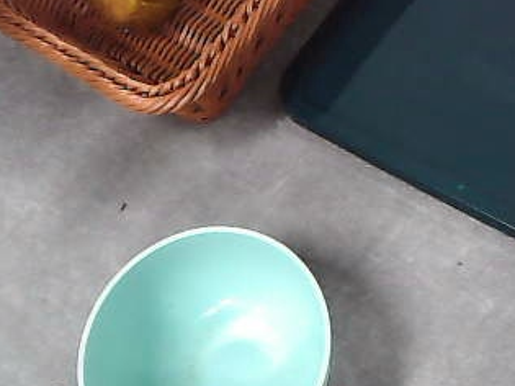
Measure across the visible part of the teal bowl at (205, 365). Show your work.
Physical size ≈ 11.4 cm
Edges: (79, 354), (329, 354)
Apparent size = 329 − 79 = 250 px
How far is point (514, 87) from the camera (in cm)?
38.8
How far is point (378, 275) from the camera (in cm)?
37.6
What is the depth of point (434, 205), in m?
0.381
